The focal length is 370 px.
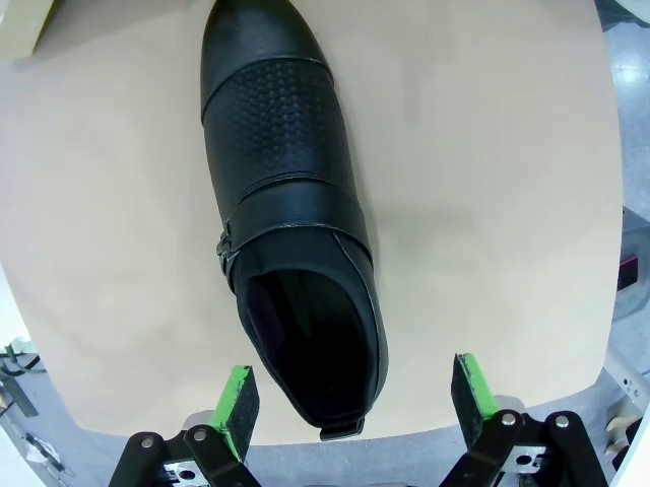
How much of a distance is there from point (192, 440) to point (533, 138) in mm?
231

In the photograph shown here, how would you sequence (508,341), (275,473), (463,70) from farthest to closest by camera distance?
(275,473) → (508,341) → (463,70)

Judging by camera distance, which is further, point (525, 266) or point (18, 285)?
point (18, 285)

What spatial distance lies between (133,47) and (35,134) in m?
0.136

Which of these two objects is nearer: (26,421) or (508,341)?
(508,341)

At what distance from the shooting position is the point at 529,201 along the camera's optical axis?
204 mm

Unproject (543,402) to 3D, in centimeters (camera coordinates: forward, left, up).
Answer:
(24.6, -18.7, -12.0)

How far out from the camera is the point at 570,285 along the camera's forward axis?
0.214m

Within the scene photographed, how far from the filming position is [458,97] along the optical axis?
194 mm

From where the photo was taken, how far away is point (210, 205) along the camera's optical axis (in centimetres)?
24.6

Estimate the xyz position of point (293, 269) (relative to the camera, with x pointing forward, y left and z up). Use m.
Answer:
(0.152, 0.009, -0.006)

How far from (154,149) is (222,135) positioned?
9.2 cm

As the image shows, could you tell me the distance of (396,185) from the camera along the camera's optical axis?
21.9 cm

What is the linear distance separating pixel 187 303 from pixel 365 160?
0.171 metres

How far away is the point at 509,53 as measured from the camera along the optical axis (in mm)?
178

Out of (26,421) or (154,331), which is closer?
(154,331)

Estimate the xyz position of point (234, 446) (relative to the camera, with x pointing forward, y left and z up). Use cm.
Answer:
(9.1, 2.2, -5.2)

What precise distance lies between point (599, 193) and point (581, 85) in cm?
7.1

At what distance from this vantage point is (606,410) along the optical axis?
3.846 feet

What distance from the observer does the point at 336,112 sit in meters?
0.185

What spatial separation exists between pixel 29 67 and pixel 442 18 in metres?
0.347

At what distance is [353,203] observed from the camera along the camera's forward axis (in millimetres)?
176

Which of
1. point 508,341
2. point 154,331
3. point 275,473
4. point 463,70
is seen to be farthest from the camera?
point 275,473
